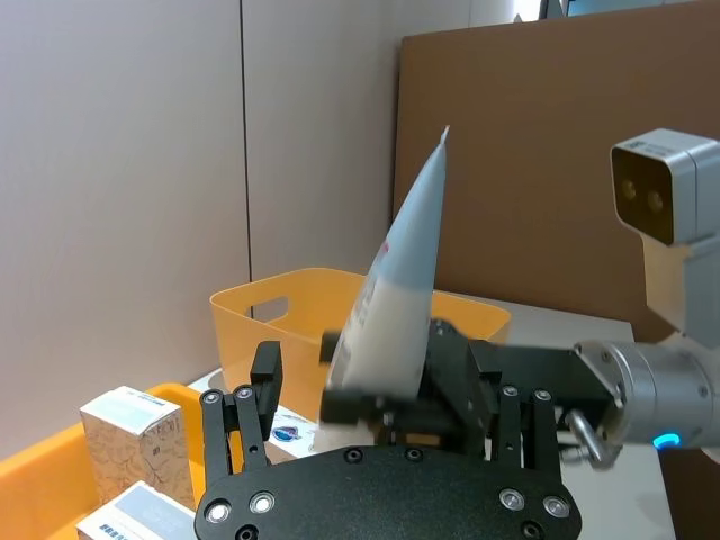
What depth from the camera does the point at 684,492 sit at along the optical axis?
2.366 ft

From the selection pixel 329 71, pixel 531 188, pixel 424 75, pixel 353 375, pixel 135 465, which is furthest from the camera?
pixel 424 75

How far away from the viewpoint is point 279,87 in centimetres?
60.2

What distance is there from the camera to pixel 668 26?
0.624 meters

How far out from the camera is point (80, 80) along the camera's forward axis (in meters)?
0.378

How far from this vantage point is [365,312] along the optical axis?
0.198 metres

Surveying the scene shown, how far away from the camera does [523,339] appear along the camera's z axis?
2.300ft

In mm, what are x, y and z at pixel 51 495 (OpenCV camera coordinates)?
(-222, 161, 316)

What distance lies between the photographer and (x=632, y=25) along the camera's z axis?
25.44 inches

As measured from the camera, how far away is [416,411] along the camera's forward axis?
20.4 centimetres

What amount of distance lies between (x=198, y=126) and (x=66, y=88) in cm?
14.4

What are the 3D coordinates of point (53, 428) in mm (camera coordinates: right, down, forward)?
(-282, 144, 405)

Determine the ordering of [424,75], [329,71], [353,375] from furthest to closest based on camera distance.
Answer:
1. [424,75]
2. [329,71]
3. [353,375]

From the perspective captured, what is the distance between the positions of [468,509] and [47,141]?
414 millimetres

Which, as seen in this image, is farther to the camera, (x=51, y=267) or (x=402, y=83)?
(x=402, y=83)

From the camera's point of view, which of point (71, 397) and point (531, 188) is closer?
point (71, 397)

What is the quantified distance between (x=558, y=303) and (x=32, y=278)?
77.6 cm

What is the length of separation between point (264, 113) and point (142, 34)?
7.36 inches

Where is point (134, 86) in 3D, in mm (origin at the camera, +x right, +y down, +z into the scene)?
(-216, -179, 423)

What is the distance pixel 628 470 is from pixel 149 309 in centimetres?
51.3

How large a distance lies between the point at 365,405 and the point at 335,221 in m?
0.608

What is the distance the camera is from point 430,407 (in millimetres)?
207

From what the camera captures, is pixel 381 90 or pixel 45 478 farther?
pixel 381 90
